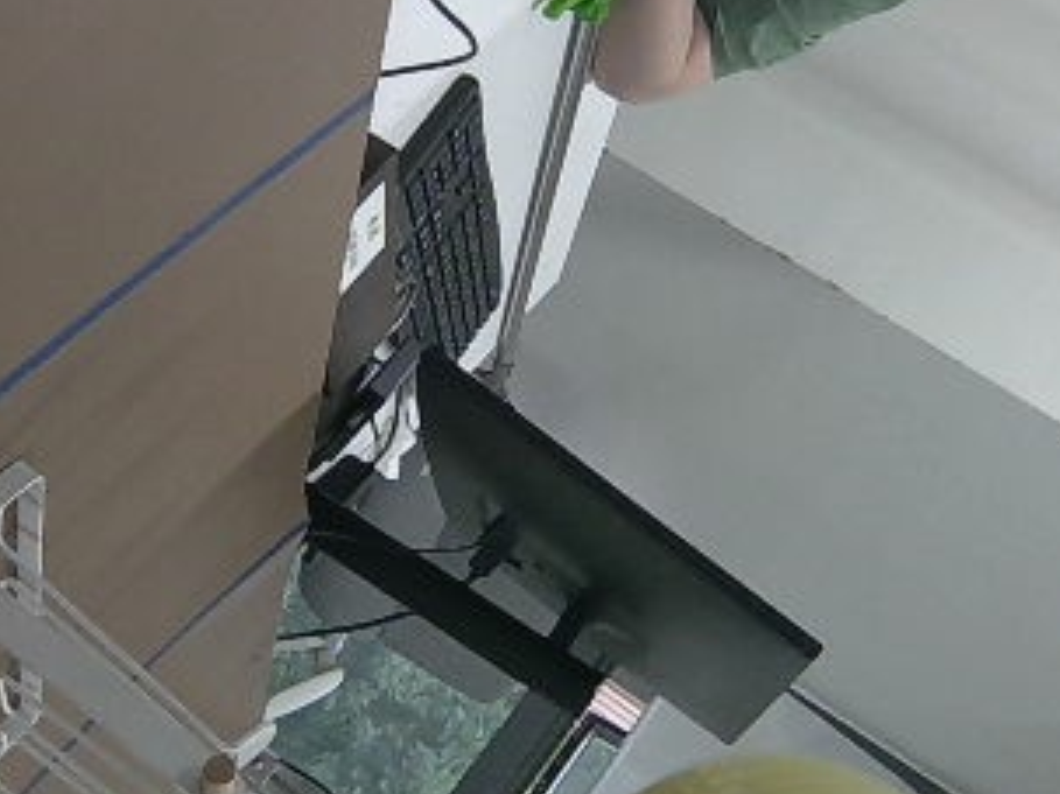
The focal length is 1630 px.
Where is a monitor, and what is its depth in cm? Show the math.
Location: (687, 634)
Edges: (421, 438), (769, 704)
Span in pixels = sqrt((769 - 421)^2 + (704 - 438)^2) = 438 px
Actual span ≈ 31.5 cm
Depth = focal length * actual span / span in pixels = 1630 * 31.5 / 438 = 117.2 cm
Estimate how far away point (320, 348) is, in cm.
98.5
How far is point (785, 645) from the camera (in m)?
1.000
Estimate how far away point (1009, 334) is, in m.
2.383
